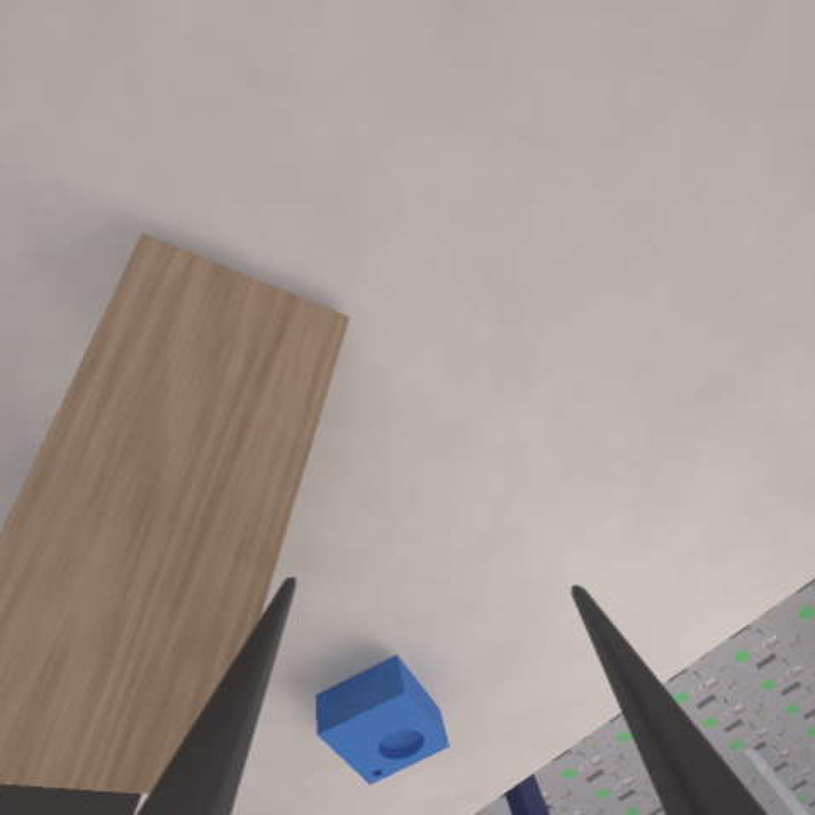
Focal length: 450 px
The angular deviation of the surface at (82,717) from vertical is 54°.
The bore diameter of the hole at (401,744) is 3 centimetres.
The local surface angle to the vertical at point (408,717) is 90°.
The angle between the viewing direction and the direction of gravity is 26°.
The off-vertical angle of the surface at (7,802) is 90°.
